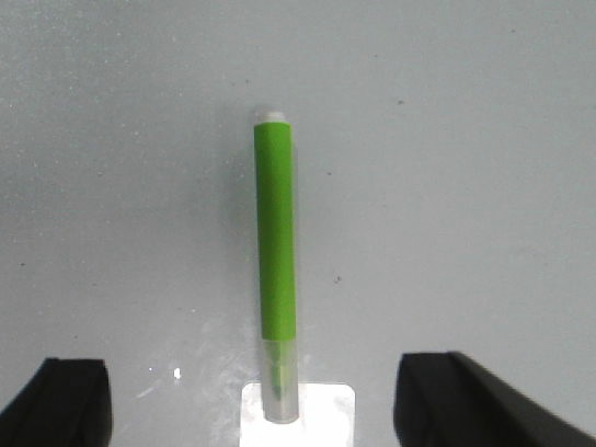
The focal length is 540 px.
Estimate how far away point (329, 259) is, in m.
0.243
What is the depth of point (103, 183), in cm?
23.4
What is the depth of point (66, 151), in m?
0.233
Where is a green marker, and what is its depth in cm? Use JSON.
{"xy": [273, 130], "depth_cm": 22.4}
